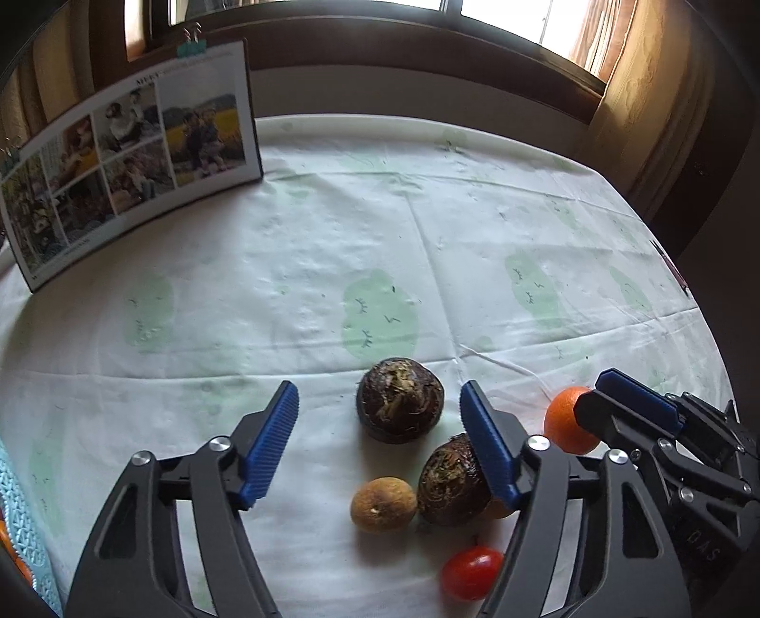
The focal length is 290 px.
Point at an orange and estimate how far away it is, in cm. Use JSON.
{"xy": [565, 423], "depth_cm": 11.1}
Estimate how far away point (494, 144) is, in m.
0.33
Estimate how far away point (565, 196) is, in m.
0.30
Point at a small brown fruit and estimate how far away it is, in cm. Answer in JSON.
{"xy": [383, 505], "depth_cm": 9.5}
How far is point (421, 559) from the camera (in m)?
0.10
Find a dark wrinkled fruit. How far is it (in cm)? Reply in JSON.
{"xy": [400, 400], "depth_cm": 11.8}
